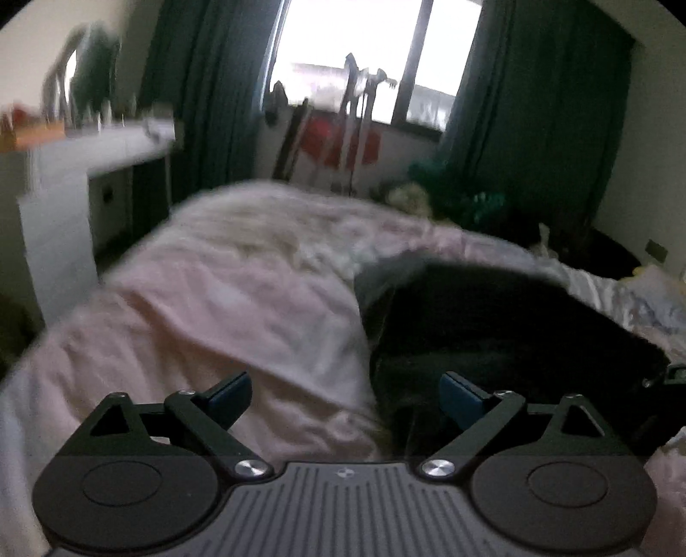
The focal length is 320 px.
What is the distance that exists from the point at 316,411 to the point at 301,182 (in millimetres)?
1341

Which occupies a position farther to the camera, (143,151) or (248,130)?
(248,130)

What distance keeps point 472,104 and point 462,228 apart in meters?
0.743

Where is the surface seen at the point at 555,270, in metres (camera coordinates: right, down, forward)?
(0.599, -0.082, 0.788)

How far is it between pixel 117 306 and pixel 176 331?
86 millimetres

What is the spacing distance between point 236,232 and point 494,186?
5.208 feet

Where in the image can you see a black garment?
(493, 326)

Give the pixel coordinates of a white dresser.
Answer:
[56,205]

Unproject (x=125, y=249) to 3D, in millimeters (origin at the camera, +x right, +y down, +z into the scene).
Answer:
(-1355, -303, 1598)

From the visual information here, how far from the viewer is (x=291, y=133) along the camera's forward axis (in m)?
1.005

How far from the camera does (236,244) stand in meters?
0.472

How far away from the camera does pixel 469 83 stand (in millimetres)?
1376

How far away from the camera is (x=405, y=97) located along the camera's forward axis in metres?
1.653

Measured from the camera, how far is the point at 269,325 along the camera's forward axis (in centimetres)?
31.7

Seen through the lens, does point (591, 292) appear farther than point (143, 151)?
No

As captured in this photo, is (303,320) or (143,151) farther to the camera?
(143,151)

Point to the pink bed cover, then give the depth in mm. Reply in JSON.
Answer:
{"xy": [215, 308], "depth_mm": 318}

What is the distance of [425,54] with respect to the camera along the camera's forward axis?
1.508 m

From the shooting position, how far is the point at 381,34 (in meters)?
1.469

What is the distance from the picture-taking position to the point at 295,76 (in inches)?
64.58
